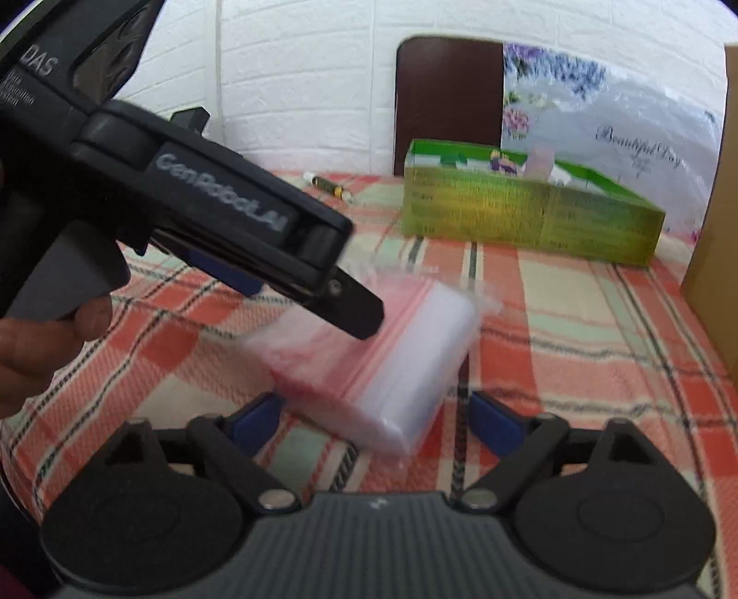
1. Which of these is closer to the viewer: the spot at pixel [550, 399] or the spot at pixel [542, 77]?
The spot at pixel [550, 399]
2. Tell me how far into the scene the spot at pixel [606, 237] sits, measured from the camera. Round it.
27 cm
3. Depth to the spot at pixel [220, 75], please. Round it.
50 cm
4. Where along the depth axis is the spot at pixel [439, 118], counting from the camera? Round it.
46 cm
